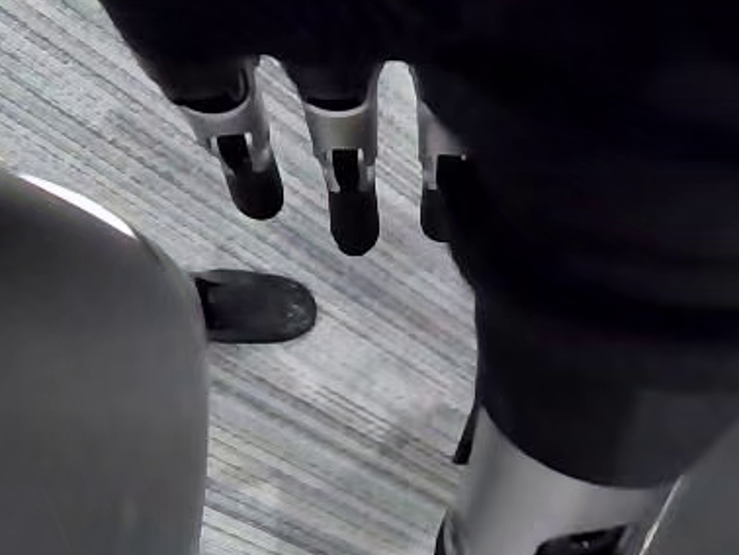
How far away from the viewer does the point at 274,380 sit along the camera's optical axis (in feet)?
1.963

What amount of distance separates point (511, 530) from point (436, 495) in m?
0.590

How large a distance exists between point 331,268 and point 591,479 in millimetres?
537

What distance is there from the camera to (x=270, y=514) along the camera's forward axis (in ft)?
1.974

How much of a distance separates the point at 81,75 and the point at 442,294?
0.389 m

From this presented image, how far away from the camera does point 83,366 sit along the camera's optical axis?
124mm

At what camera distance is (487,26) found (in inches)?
2.45

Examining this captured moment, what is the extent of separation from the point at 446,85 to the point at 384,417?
0.579 metres

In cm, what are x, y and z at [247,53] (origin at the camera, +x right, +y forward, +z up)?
(-2.0, 10.4, 3.7)

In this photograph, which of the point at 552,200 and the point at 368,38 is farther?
the point at 368,38

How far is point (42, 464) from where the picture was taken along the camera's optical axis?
0.111 meters

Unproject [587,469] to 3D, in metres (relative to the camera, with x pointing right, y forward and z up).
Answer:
(0.030, 0.077, -0.026)

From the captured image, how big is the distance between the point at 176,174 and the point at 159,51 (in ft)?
1.609

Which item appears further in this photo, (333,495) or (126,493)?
(333,495)

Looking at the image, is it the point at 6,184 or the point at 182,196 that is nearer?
the point at 6,184

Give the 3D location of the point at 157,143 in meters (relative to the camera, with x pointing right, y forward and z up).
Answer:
(-0.190, 0.570, 0.120)

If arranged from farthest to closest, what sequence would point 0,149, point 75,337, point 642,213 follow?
point 0,149 > point 75,337 > point 642,213

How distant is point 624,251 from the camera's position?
0.198 feet

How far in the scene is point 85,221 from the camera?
145mm

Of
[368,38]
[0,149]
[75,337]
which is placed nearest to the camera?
[368,38]

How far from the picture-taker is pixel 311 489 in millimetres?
611

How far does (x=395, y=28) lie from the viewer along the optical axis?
0.264 feet

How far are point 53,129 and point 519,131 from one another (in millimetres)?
576
